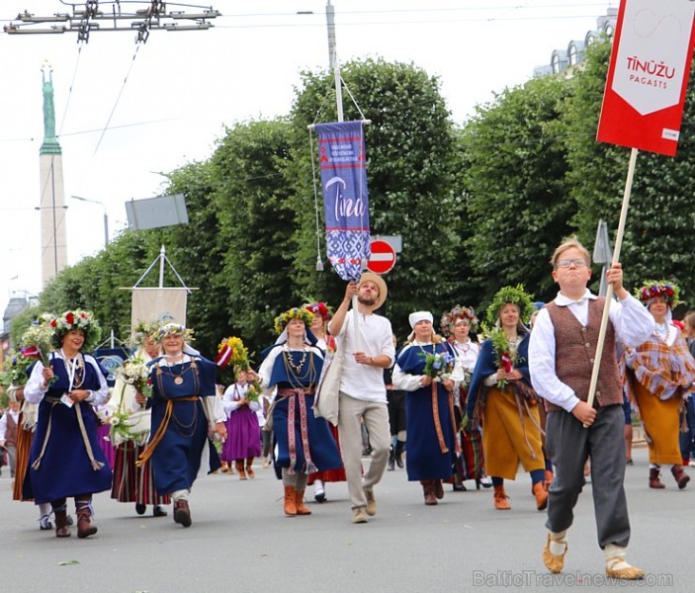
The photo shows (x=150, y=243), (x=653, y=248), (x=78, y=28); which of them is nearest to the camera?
(x=78, y=28)

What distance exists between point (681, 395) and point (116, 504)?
644cm

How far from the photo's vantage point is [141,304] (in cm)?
2850

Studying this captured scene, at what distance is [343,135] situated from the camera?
559 inches

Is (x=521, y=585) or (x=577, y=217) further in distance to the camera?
(x=577, y=217)

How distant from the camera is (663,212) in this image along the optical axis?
28938 millimetres

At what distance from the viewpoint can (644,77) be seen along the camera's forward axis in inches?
333

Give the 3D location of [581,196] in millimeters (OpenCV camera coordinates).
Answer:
(5011, -2146, 30547)

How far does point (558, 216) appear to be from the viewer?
109 ft

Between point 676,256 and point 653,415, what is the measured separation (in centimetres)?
1464

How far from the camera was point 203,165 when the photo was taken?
160 ft

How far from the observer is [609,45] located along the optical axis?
99.0ft

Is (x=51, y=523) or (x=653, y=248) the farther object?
(x=653, y=248)

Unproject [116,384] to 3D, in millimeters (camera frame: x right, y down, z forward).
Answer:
(-2338, 894, 14438)

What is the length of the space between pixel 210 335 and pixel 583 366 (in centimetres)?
3808

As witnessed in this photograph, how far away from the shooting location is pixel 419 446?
13.9m

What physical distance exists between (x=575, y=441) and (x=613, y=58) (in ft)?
7.52

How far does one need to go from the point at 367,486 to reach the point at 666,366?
149 inches

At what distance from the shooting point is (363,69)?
112 ft

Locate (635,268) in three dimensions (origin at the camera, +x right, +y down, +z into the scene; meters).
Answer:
(5.84, -0.57, 28.98)

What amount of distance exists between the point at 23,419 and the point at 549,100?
2437 cm

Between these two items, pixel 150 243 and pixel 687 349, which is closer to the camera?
pixel 687 349

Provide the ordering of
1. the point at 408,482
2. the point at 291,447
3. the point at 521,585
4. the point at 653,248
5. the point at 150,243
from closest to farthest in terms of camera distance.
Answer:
the point at 521,585 → the point at 291,447 → the point at 408,482 → the point at 653,248 → the point at 150,243
